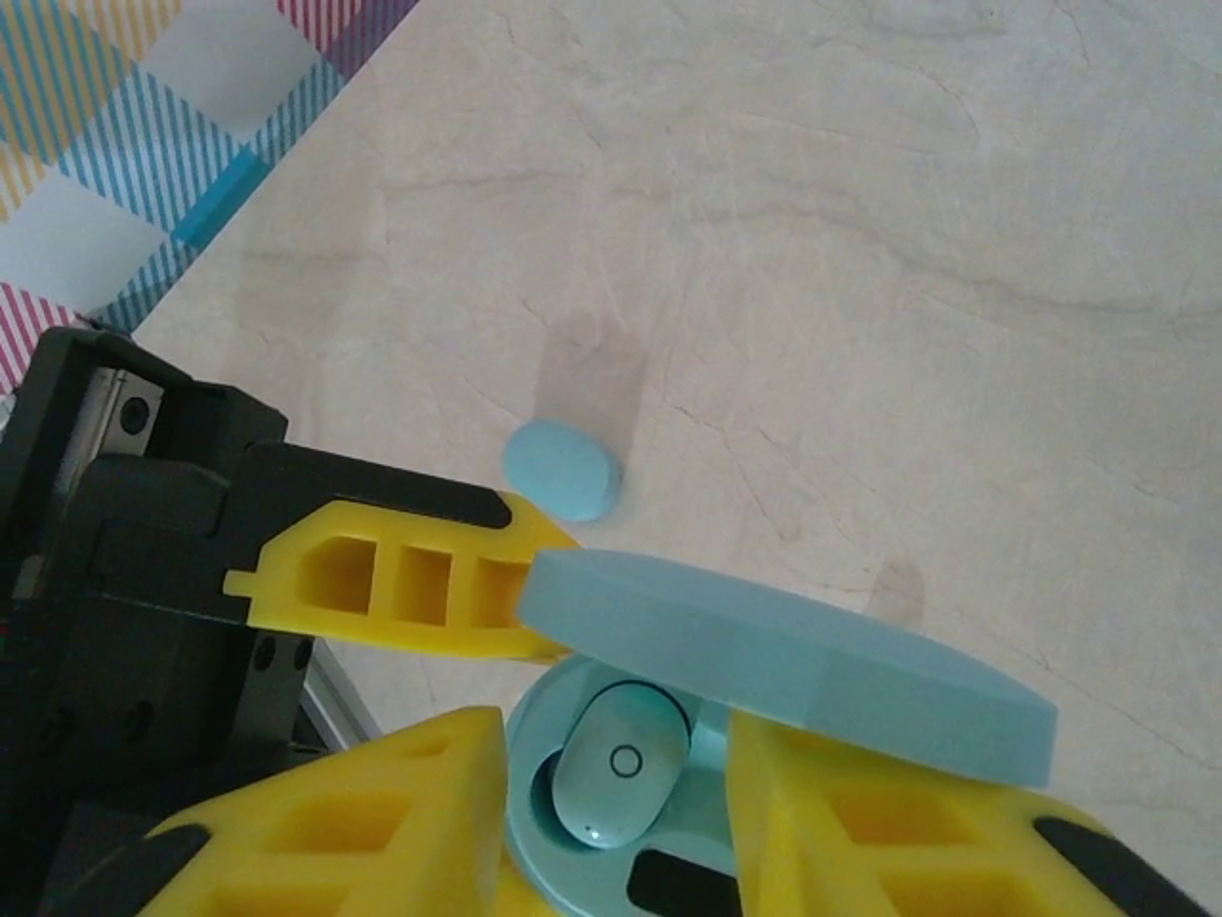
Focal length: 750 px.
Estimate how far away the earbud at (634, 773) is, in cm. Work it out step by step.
Physical size ~ 1.5 cm
Edge pixels: (570, 737), (670, 794)
Size in the image = sqrt((670 - 570)**2 + (794 - 737)**2) = 115 px
Distance from the camera = focal length * physical size / size in the image = 750 * 1.5 / 115 = 9.8 cm
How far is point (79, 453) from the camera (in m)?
0.107
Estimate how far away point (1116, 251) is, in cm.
31.8
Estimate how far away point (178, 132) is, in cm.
51.2
